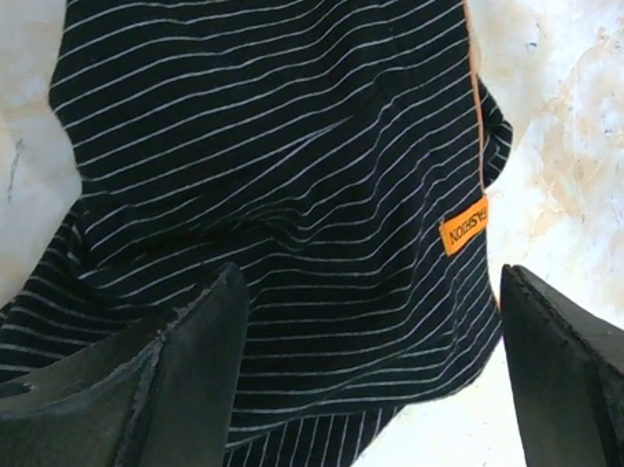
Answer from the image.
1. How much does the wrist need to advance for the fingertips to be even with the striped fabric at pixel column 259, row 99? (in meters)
0.048m
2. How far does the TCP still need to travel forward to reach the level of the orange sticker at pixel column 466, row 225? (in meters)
0.036m
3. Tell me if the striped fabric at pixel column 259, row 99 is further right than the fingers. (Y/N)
N
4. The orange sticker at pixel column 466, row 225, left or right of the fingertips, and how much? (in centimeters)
right: 3.0cm
